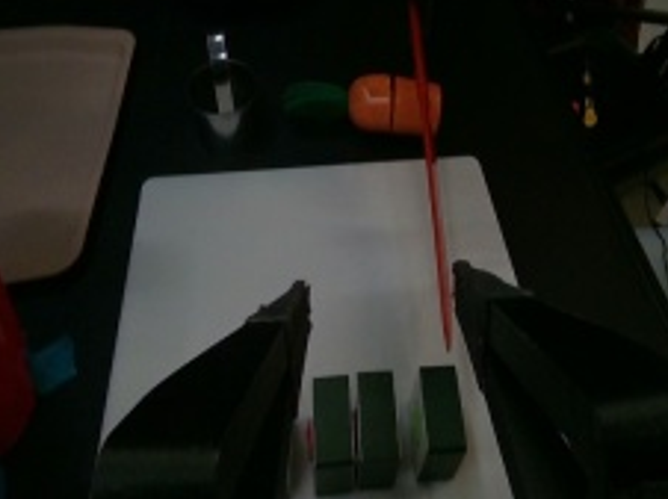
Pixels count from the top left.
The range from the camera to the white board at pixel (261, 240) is 304 millimetres.
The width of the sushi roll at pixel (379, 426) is 17 millimetres.
